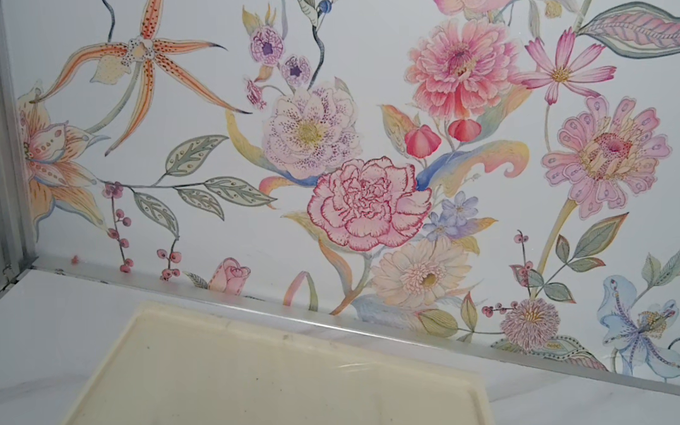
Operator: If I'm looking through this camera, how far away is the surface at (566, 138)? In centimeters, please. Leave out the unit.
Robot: 51
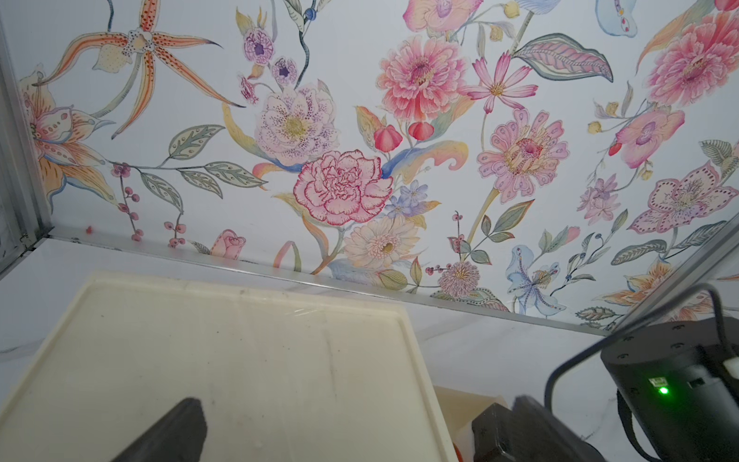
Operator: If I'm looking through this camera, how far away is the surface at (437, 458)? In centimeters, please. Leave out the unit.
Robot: 16
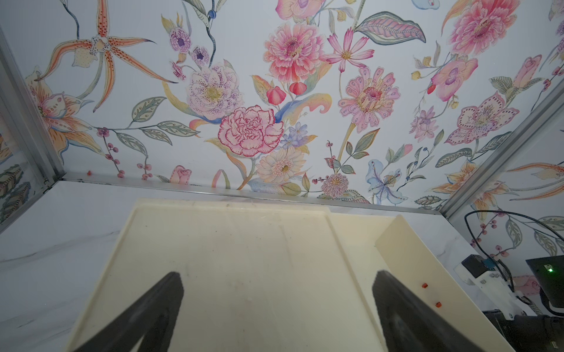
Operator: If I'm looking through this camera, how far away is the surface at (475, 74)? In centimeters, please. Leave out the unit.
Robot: 48
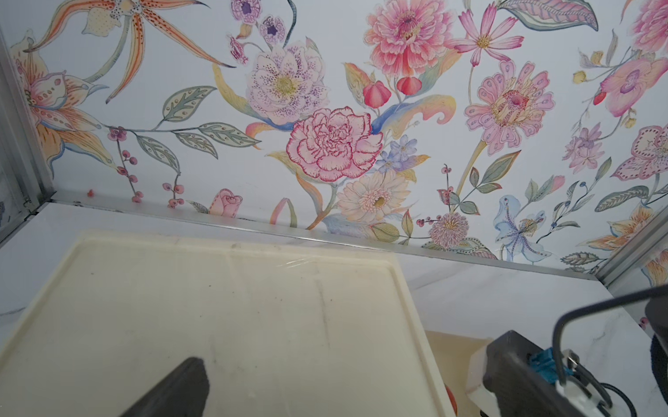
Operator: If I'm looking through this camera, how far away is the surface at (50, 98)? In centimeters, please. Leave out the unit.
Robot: 43
